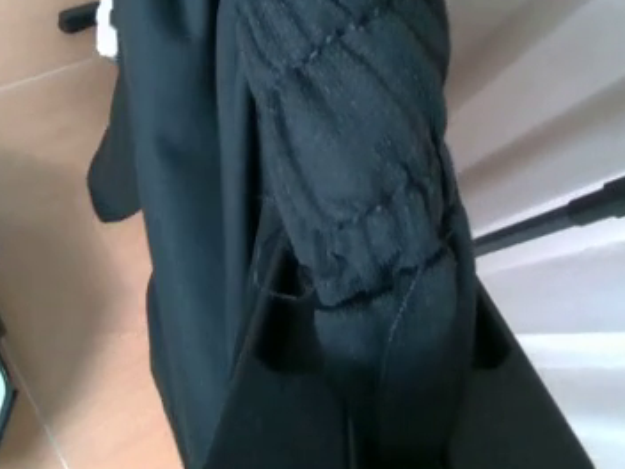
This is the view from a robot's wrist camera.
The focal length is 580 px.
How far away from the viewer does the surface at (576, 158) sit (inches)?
roughly 31.9 in
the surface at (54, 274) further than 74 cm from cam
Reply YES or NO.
YES
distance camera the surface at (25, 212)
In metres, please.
roughly 1.073 m
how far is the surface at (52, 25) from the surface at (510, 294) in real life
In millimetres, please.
roughly 1078 mm
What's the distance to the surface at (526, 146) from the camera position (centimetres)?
roughly 89.2 cm
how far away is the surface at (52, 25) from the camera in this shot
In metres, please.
roughly 1.165 m
